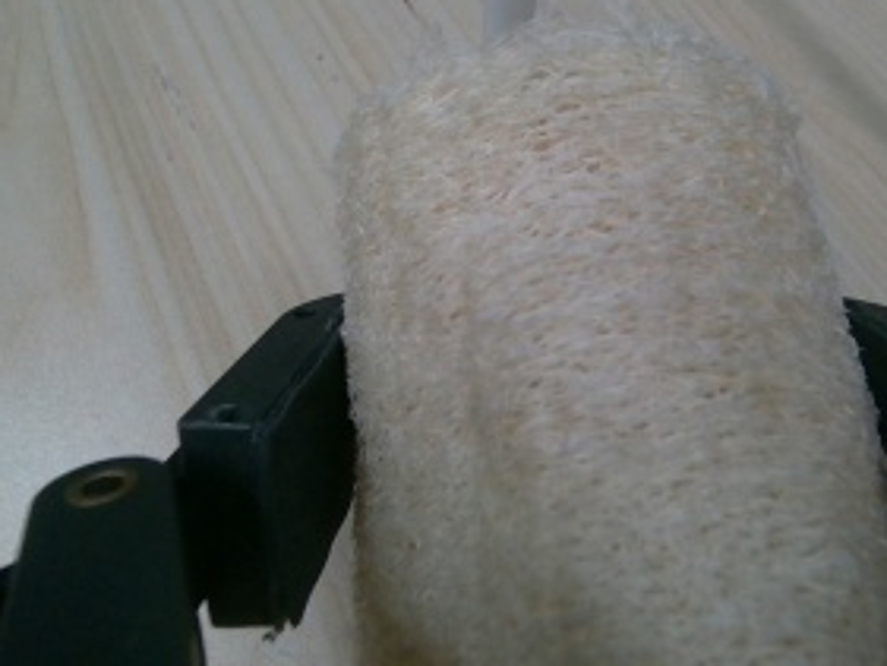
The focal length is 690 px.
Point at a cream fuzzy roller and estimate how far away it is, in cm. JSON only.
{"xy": [626, 503], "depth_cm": 6.1}
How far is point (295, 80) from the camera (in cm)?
15.7
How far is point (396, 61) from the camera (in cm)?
16.1
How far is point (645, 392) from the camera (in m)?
0.06
